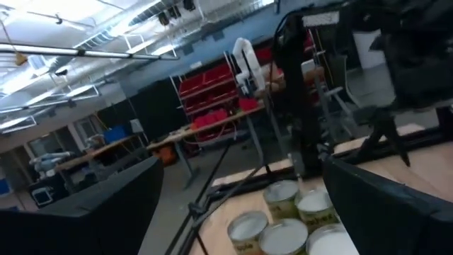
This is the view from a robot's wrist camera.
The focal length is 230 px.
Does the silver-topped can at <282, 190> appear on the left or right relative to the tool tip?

Right.

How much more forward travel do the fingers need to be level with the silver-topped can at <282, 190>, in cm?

Approximately 25.5 centimeters.

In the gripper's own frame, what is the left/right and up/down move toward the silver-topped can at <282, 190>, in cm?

8.7 centimeters right and 19.0 centimeters down.

